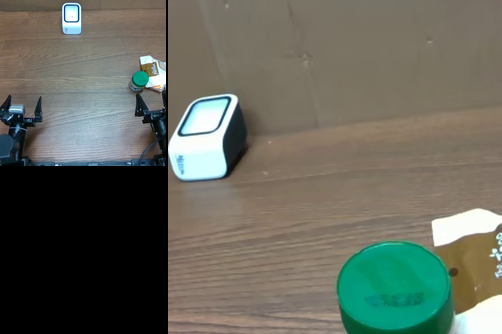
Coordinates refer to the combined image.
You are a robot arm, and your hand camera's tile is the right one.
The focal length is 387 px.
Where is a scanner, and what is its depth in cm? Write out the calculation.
Location: (207, 138)
Edge pixels: (168, 143), (247, 133)
Span in pixels = √((247 − 168)² + (143 − 133)²) = 80 px
Real span ≈ 12.0 cm
Depth = focal length × real span ÷ span in pixels = 387 × 12.0 ÷ 80 = 58.0 cm
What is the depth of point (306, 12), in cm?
57.5
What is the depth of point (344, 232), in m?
0.397
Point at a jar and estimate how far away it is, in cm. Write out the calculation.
Location: (394, 286)
Edge pixels: (337, 298), (452, 298)
Span in pixels = 452 − 337 = 115 px
Real span ≈ 6.3 cm
Depth = focal length × real span ÷ span in pixels = 387 × 6.3 ÷ 115 = 21.2 cm
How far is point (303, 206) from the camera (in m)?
0.455
